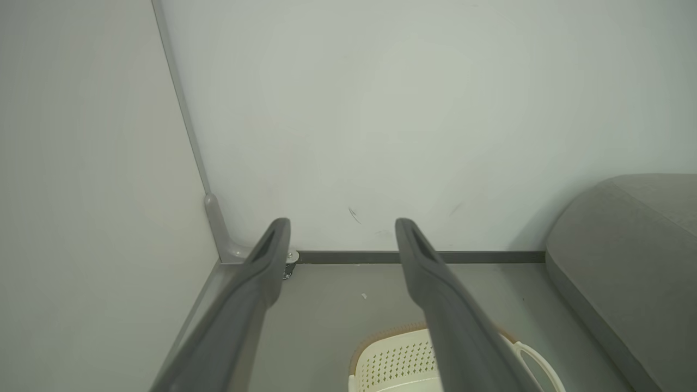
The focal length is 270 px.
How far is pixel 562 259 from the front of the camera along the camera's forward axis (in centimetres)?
61.8

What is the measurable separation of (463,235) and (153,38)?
78.6 cm

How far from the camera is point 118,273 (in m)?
0.362

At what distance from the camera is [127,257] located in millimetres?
377

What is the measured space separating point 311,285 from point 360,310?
0.144 m

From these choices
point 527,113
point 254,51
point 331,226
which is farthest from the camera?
point 331,226

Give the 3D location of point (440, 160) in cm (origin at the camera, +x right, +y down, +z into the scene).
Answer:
(20.4, -6.6, 59.0)

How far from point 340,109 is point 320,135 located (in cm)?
6.8

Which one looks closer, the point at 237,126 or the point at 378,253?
the point at 237,126

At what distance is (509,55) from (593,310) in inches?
21.77

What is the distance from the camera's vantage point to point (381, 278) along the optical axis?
717 millimetres

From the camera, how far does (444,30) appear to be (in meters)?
0.449

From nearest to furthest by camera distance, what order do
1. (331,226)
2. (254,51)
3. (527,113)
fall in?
(254,51)
(527,113)
(331,226)

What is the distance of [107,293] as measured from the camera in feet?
1.126

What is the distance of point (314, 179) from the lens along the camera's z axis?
61.2 centimetres

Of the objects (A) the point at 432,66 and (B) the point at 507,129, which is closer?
(A) the point at 432,66

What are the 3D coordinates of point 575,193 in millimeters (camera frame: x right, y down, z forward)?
(565, 8, 641)

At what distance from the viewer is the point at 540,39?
1.488ft

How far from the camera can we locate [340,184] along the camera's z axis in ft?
2.041

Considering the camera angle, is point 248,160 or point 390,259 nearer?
point 248,160

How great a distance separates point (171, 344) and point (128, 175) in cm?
32.4

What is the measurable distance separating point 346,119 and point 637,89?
23.09 inches

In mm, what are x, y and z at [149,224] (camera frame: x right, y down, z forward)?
(-323, 55, 421)
